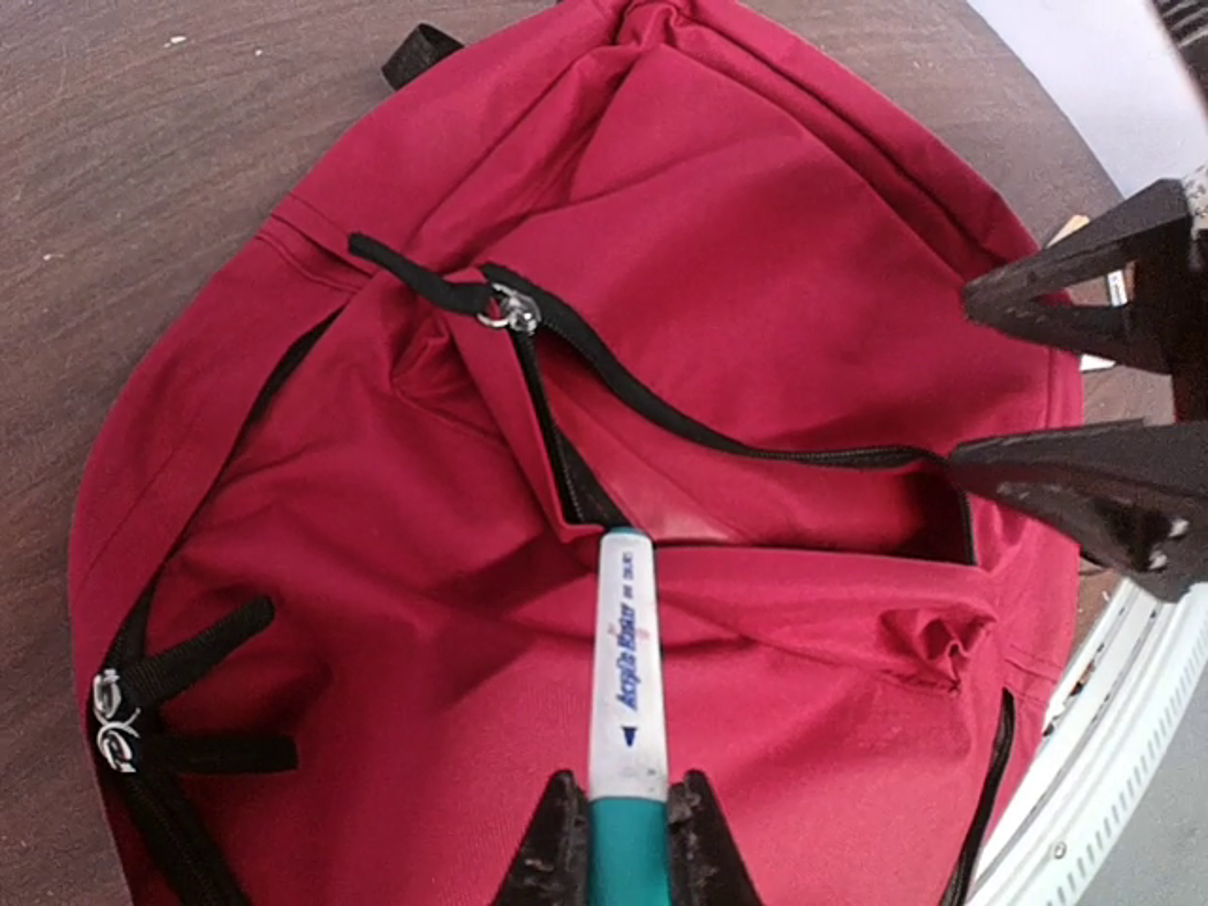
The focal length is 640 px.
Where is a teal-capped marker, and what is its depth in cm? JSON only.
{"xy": [627, 759], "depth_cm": 9.6}
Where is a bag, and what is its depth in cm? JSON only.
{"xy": [631, 272], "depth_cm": 18.5}
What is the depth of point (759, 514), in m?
0.194
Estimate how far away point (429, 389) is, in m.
0.181
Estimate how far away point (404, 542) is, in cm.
16.8
